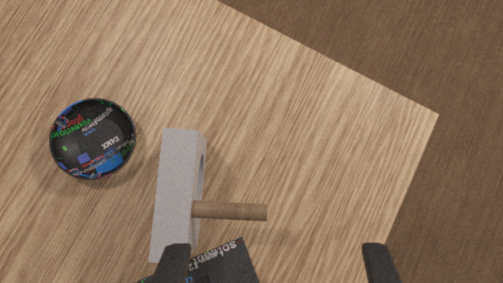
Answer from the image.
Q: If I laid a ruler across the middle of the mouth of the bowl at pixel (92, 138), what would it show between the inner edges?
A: 84 millimeters
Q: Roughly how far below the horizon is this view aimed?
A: 85 degrees
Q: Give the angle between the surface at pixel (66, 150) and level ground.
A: 42 degrees
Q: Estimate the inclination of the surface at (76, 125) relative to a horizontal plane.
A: 35 degrees
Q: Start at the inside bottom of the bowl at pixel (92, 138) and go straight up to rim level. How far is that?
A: 22 millimeters
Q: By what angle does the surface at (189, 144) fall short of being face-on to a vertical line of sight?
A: 0 degrees
